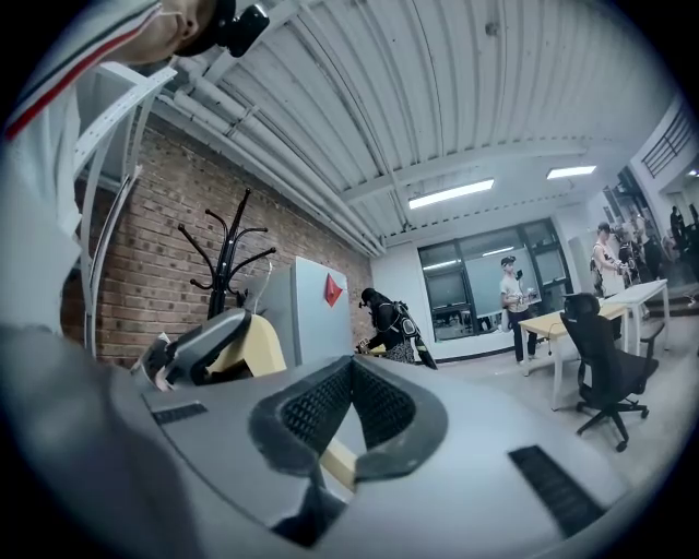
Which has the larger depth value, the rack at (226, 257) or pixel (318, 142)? pixel (318, 142)
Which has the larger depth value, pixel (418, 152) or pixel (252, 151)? pixel (418, 152)
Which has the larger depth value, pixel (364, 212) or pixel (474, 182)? pixel (364, 212)
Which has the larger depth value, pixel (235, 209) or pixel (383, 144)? pixel (383, 144)
